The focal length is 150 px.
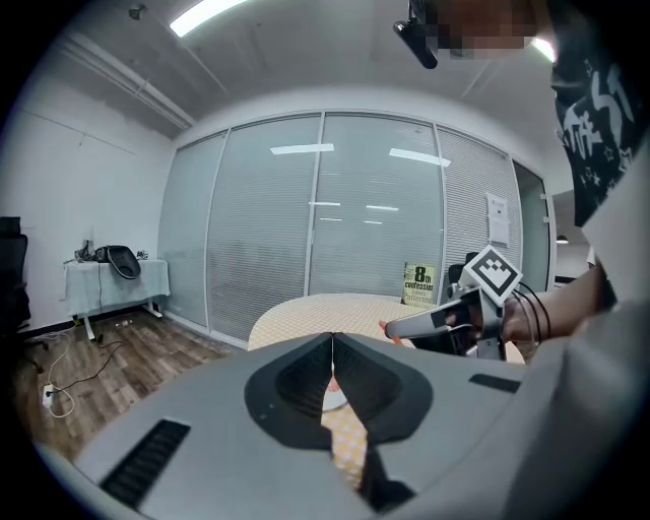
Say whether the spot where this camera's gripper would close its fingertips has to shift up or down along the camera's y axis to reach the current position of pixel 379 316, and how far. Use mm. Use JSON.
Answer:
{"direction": "down", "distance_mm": 207}

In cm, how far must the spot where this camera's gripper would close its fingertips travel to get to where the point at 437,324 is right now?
12.9

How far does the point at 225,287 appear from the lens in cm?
130.0

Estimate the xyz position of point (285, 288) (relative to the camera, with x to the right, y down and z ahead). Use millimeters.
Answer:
(-348, 248, 1233)

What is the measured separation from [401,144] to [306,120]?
0.936m

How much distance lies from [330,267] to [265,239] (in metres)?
0.601

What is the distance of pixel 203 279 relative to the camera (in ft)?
4.360

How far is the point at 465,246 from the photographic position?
1057mm

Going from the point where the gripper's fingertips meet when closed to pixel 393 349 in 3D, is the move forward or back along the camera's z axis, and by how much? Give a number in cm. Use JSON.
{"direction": "back", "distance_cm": 3.3}

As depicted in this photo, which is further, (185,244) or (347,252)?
(185,244)

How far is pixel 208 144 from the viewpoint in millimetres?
1316

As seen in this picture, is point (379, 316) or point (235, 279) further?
point (235, 279)

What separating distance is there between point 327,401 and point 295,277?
1.050 metres

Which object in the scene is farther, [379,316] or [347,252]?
[347,252]

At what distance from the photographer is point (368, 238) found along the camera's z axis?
1.154 meters

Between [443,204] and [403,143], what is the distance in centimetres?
64.6

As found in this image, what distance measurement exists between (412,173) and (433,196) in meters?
0.260

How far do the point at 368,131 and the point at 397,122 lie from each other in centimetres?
33.4

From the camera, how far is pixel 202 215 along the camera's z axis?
4.316 ft

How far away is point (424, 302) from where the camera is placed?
2.518 ft

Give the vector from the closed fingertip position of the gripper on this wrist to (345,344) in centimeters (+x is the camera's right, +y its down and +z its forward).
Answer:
(0.3, 0.0, -2.2)

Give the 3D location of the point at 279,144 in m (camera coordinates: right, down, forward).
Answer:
(-0.456, -1.084, 1.220)

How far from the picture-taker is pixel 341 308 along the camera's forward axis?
74.3 cm

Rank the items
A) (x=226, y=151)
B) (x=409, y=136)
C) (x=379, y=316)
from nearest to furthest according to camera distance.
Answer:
(x=379, y=316), (x=409, y=136), (x=226, y=151)

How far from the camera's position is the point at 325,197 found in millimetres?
1185

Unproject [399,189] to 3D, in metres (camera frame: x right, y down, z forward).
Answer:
(0.581, -0.566, 1.117)

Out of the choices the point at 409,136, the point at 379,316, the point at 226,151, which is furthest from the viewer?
the point at 226,151
